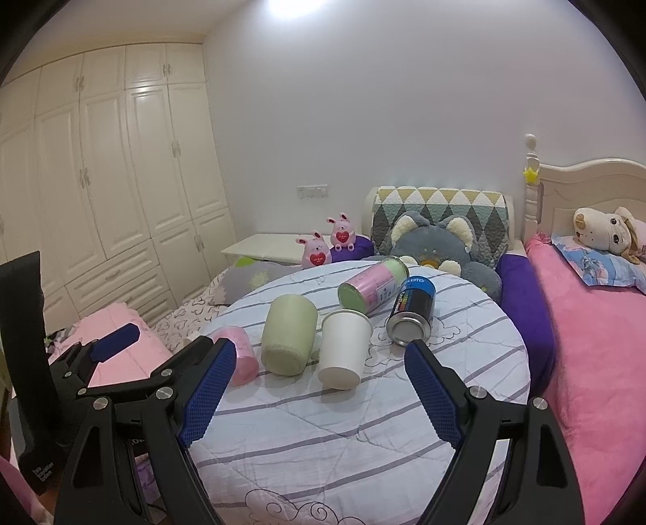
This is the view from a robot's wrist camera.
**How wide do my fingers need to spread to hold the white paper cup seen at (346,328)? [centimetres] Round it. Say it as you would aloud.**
six centimetres

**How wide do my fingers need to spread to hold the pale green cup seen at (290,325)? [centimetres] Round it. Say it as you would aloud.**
seven centimetres

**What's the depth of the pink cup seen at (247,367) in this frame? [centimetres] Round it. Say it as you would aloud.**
thirty-one centimetres

